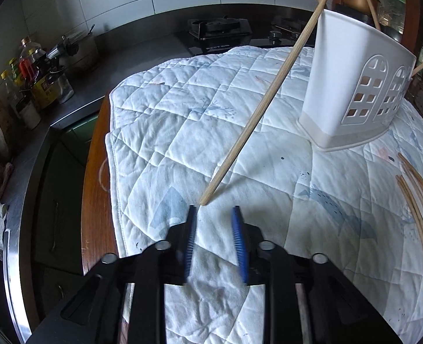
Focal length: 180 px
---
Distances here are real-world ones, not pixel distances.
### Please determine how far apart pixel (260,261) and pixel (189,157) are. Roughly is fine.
Around 134 mm.

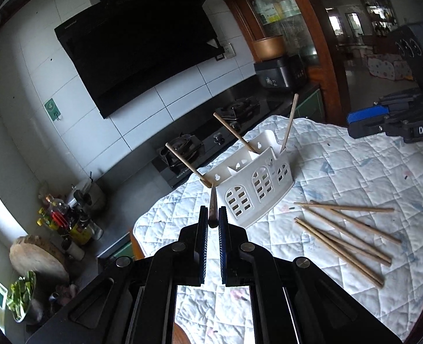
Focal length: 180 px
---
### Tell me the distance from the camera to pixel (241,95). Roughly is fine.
Around 1269 mm.

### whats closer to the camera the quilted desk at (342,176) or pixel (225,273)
Pixel (225,273).

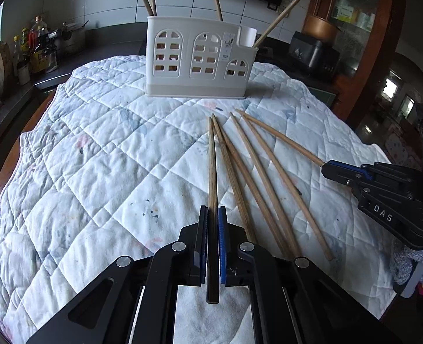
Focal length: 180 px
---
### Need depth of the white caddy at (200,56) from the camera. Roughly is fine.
Around 246 mm.

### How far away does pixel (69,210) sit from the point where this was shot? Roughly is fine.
Around 133 mm.

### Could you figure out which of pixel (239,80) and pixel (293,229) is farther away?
Pixel (239,80).

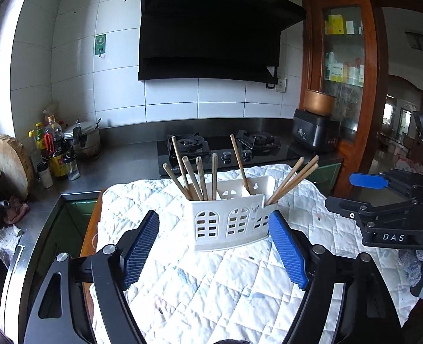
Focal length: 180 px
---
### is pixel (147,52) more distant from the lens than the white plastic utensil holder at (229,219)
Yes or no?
Yes.

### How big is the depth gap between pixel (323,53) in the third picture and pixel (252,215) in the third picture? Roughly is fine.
Around 516 mm.

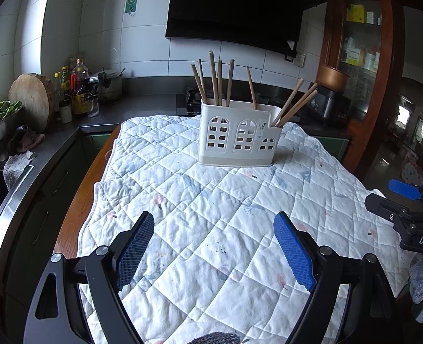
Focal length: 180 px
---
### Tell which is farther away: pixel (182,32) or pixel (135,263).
Pixel (182,32).

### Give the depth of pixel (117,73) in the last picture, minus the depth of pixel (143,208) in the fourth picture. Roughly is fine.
318 mm.

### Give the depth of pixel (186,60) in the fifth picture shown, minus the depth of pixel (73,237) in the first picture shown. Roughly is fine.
662 mm.

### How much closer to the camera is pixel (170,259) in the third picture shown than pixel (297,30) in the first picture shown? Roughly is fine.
461 mm.

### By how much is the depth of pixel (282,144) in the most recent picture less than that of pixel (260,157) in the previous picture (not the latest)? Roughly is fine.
322 mm.

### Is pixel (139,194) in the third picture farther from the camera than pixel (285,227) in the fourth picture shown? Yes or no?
Yes.

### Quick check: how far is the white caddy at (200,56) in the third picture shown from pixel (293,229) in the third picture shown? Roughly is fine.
Around 278 mm.

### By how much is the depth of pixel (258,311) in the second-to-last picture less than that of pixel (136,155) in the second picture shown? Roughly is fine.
798 mm.

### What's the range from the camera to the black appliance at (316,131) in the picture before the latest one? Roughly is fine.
Around 919 mm.

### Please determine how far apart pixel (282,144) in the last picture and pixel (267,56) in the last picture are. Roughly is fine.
Around 889 mm.

